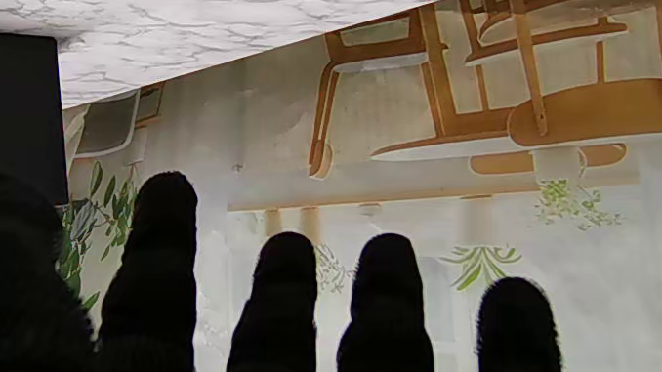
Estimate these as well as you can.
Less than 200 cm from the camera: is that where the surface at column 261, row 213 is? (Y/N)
Y
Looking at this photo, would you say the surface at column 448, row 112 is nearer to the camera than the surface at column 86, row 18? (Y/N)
N
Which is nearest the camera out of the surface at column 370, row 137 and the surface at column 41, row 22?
The closer one is the surface at column 41, row 22.
